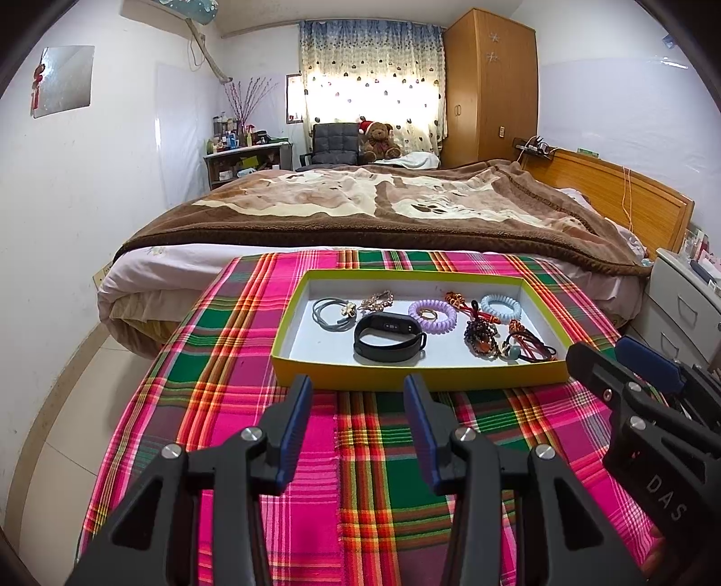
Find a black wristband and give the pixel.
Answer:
(390,344)

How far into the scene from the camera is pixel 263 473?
0.209 feet

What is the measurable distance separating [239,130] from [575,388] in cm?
291.6

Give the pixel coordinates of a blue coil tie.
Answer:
(500,308)

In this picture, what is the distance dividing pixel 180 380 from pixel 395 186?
1.232 m

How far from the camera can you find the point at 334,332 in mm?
276

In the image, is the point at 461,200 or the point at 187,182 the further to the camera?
the point at 187,182

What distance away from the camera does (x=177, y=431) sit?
6.75 inches

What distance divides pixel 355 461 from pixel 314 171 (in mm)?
1756

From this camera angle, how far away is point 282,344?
233 mm

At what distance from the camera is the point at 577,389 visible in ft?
0.655

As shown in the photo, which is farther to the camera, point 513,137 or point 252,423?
point 513,137

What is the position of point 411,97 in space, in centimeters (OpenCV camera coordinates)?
(51.3, -200.1, 200.4)

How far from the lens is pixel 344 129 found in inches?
83.43

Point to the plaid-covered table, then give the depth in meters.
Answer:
[225, 406], 0.199 meters

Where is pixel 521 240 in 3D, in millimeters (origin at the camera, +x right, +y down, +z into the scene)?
(385, -162, 550)

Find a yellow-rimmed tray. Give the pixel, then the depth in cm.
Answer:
(466, 378), 20.3 cm

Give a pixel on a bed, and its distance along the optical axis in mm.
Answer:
(383, 212), 795 mm

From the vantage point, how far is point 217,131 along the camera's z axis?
1964 mm

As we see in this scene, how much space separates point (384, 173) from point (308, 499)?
5.821 feet

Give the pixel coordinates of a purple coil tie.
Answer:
(433, 316)

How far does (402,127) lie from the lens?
218.9cm
